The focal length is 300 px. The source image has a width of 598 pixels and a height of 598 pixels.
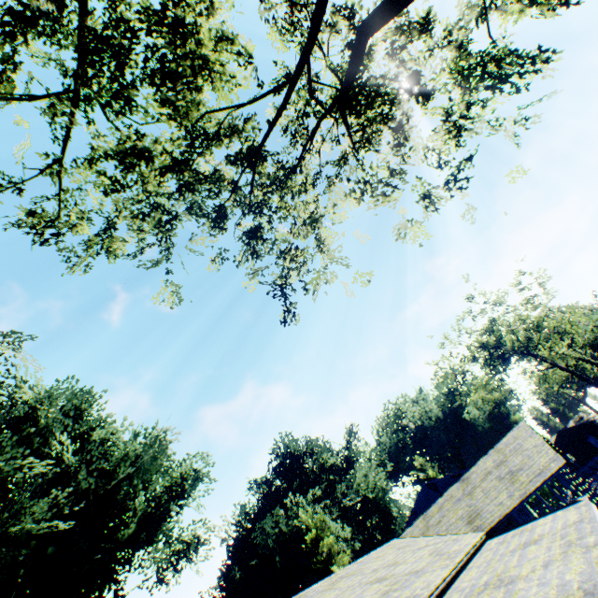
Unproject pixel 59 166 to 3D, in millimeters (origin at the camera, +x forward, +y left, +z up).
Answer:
(9570, 7671, 4232)

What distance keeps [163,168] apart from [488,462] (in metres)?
21.0

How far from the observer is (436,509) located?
57.0 feet

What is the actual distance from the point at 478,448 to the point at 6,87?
9913 centimetres

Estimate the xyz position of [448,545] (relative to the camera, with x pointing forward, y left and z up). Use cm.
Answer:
(1202, -599, -989)

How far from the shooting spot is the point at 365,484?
135ft

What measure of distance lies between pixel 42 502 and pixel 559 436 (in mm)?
73630

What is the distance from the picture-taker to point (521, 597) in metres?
5.30

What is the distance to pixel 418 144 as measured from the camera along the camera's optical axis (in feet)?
29.6

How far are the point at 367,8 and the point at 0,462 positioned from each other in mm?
31915

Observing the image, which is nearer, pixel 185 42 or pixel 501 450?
pixel 185 42

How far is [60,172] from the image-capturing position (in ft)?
32.1

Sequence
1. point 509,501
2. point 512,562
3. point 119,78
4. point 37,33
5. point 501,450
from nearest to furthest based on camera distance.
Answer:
point 37,33, point 512,562, point 119,78, point 509,501, point 501,450

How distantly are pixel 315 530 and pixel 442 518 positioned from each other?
2256 centimetres

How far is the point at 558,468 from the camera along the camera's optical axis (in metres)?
11.6

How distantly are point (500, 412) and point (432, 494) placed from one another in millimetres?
60323

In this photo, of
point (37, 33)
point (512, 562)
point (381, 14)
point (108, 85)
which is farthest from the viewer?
point (108, 85)

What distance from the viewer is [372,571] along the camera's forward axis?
11.8 m

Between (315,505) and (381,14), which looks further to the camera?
(315,505)

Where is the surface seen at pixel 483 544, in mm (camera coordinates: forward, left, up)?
(11680, -7209, -9581)

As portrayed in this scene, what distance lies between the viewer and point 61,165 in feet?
31.8

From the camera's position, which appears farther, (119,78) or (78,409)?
(78,409)

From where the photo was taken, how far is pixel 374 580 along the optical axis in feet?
33.7
